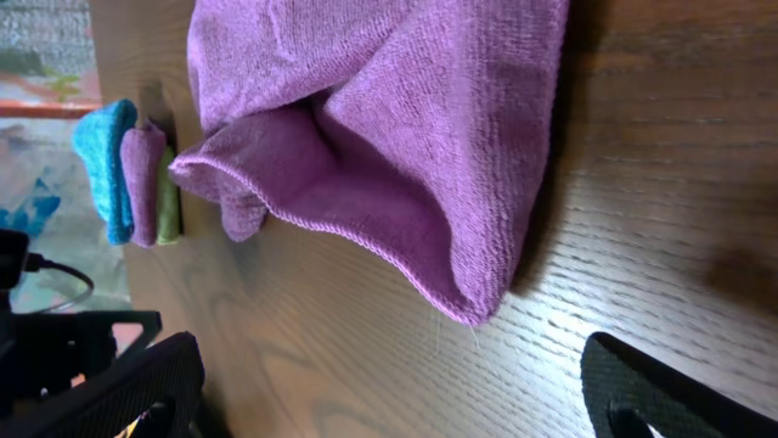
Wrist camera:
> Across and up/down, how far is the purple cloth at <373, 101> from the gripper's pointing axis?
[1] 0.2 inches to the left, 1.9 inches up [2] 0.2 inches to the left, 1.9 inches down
1
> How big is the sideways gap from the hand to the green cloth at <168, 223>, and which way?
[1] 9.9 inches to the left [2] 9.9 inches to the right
1
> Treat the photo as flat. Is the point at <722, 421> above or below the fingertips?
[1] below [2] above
1
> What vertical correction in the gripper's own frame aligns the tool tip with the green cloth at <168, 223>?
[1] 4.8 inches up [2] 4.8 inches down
2
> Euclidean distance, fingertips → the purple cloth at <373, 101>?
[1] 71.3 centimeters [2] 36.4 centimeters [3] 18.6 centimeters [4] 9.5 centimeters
4
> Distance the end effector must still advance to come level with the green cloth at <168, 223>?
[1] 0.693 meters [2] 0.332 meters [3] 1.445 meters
2
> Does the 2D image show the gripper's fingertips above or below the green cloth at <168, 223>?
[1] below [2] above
1
